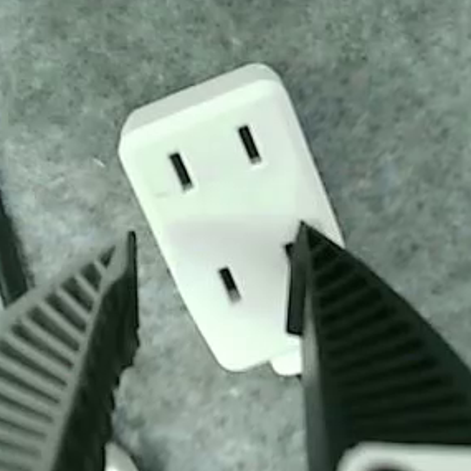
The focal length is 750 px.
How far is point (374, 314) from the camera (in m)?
0.099
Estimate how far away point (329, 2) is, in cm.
12.7
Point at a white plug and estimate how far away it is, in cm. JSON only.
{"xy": [217, 162], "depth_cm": 11.6}
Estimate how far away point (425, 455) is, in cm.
7.5
